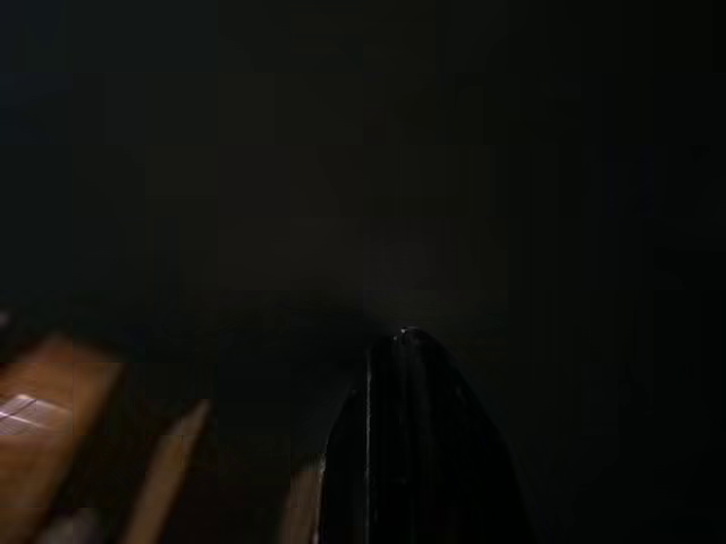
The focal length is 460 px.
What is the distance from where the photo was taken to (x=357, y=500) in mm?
67

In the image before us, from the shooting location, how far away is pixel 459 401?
3.17 inches

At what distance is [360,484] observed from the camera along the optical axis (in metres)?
0.07

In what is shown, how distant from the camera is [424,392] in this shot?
0.262ft
